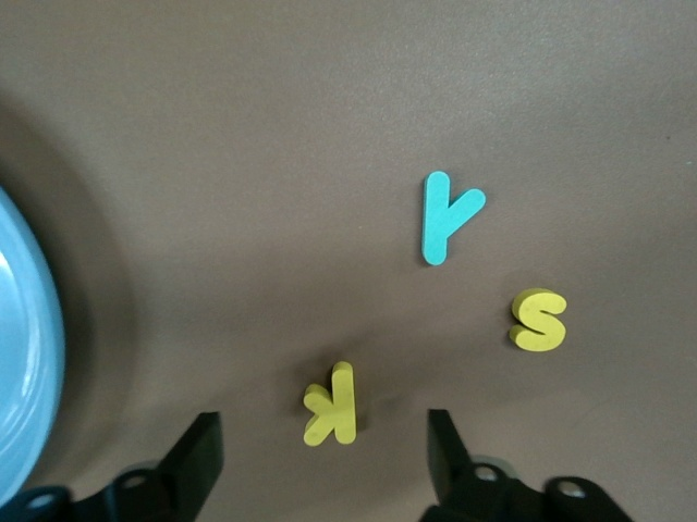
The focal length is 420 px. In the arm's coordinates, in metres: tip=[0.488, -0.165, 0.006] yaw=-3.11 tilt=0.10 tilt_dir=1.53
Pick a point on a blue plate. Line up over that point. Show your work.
Blue plate: pixel (33, 339)
Spot straight below the gripper: (326, 412)
Offset right in the image ≈ -0.113 m
Offset up in the image ≈ 0.036 m
Image right, in the arm's axes = (cos(yaw), sin(yaw)) = (cos(-3.11), sin(-3.11)) = (-1.000, -0.032)
Image up, in the arm's axes = (-sin(yaw), cos(yaw)) = (0.032, -1.000)
Move = offset right × image right + offset up × image up = -0.113 × (-1.000, -0.032) + 0.036 × (0.032, -1.000) = (0.114, -0.032) m
New position = tip + move = (0.488, -0.165) + (0.114, -0.032) = (0.602, -0.197) m
Distance to move = √(0.114² + (-0.032)²) = 0.118 m
Lined up to begin with (within 0.02 m)? 0.118 ≥ 0.02, so no
